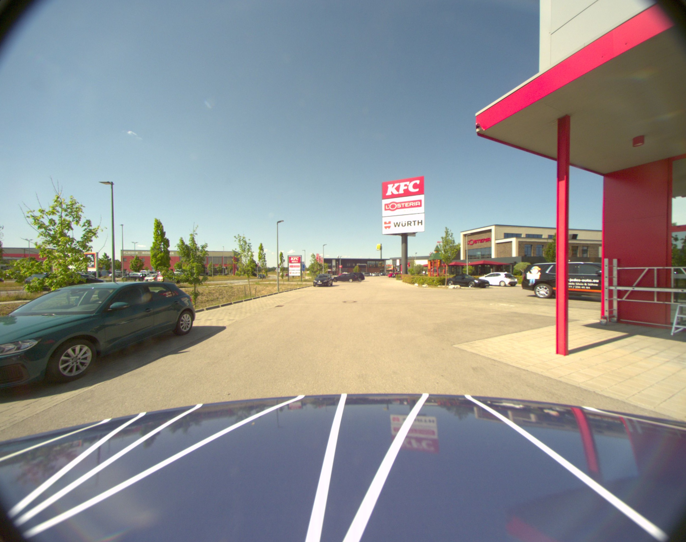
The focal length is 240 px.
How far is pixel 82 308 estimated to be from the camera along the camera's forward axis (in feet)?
16.7

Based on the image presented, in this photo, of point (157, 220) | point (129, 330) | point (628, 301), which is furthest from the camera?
point (157, 220)

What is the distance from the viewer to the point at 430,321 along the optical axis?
7616mm

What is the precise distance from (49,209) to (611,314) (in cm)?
1821

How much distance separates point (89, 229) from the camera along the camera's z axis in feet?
29.7

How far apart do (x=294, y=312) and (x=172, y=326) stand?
15.7 feet

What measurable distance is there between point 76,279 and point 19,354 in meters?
8.34

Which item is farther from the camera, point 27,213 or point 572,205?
point 27,213

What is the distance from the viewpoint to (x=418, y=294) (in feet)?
55.8

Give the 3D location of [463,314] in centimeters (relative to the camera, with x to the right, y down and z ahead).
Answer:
(432, 147, 877)

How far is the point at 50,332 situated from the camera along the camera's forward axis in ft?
11.7

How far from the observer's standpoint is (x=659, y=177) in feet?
18.6

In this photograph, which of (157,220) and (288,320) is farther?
(157,220)

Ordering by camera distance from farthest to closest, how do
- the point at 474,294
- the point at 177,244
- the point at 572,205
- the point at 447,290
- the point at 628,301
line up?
1. the point at 447,290
2. the point at 474,294
3. the point at 177,244
4. the point at 628,301
5. the point at 572,205

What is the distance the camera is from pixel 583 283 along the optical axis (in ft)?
37.8

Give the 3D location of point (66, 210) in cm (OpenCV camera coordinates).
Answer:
(-1016, -230, 882)

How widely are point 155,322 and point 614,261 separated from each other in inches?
448

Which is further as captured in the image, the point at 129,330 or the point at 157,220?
the point at 157,220

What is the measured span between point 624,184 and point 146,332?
11.9 metres

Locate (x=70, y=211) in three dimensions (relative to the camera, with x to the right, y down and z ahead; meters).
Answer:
(-10.16, -2.31, 8.94)

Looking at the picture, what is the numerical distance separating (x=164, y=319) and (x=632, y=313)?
1139 cm

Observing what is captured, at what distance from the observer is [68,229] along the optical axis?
328 inches

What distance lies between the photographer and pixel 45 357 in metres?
3.29
